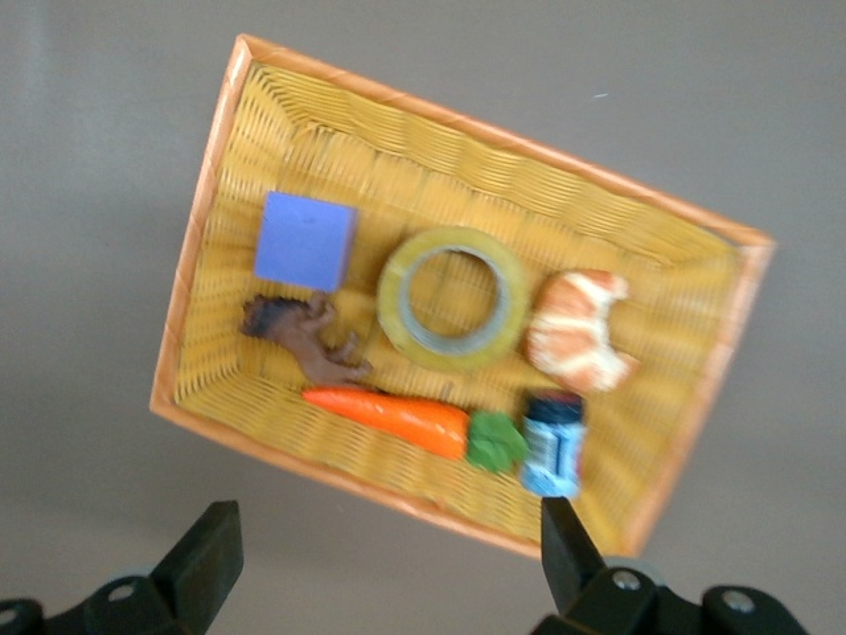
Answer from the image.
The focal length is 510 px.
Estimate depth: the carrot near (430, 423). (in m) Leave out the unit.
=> 0.413
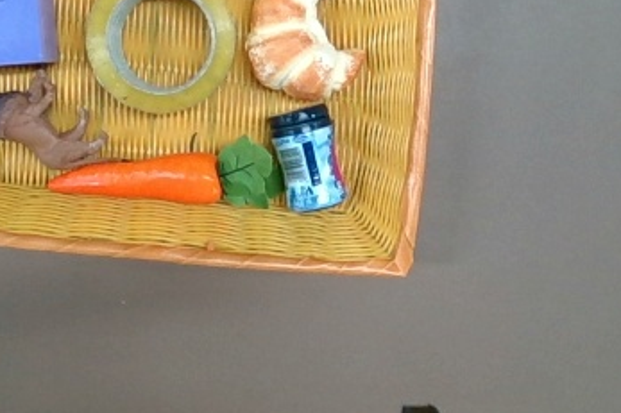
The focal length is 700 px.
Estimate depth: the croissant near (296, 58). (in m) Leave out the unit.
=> 0.518
